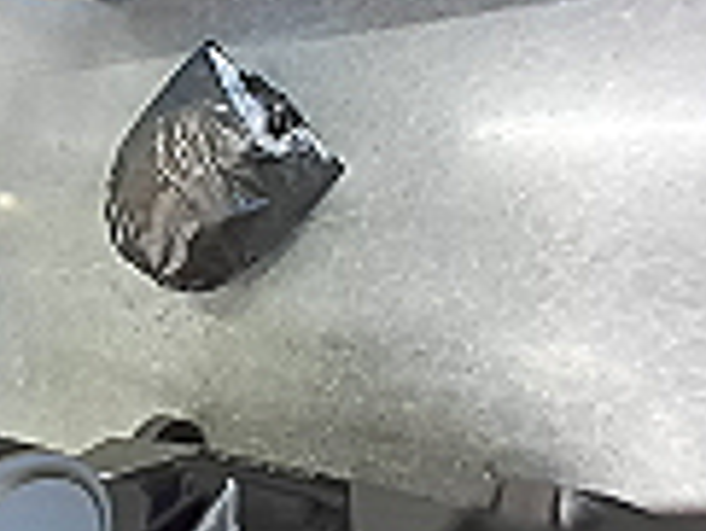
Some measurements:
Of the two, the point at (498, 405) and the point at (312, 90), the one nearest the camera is the point at (498, 405).
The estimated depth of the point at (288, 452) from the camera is 823 millimeters.
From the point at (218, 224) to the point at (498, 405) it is 431 millimeters.
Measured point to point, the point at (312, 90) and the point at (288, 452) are 576 millimeters apart.
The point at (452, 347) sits 713 millimeters from the camera.
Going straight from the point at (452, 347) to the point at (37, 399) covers 968 millimeters.
